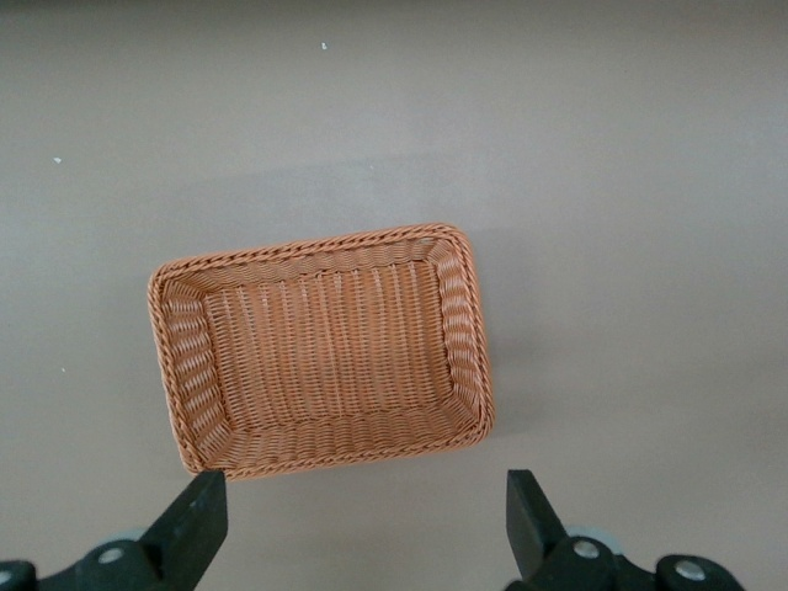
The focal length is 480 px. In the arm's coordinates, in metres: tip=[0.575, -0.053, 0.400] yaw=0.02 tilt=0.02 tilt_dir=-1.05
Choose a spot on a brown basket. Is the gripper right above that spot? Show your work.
Brown basket: pixel (333, 351)
Going straight down, the gripper lands at: (385, 317)
Error right in the picture ≈ -0.062 m
Error up in the picture ≈ -0.039 m
Picture right, in the arm's axes = (cos(yaw), sin(yaw)) = (cos(0.02), sin(0.02)) = (1.000, 0.020)
Picture up, in the arm's axes = (-sin(yaw), cos(yaw)) = (-0.020, 1.000)
Move = error right · picture right + error up · picture up = -0.062 · (1.000, 0.020) + (-0.039) · (-0.020, 1.000) = (-0.061, -0.040) m
Target = tip + move = (0.575, -0.053) + (-0.061, -0.040) = (0.514, -0.093) m
Distance to move = √((-0.061)² + (-0.040)²) = 0.073 m
Lined up (within 0.02 m)? 0.073 ≥ 0.02, so no
